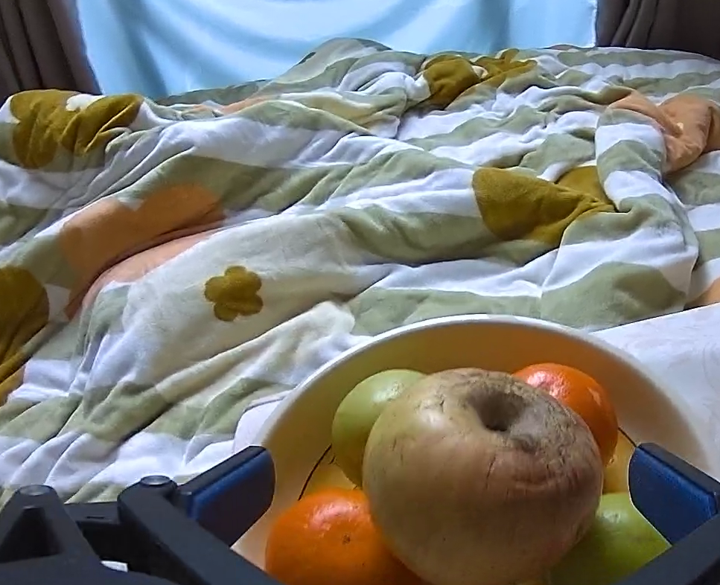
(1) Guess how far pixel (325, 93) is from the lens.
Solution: About 88.5 centimeters.
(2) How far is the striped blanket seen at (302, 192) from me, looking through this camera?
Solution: About 73.6 centimeters.
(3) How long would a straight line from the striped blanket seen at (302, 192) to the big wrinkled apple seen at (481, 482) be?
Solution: About 64.4 centimeters.
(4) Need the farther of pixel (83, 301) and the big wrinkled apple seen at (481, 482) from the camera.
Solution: Pixel (83, 301).
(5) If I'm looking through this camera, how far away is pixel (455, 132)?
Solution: About 84.4 centimeters.
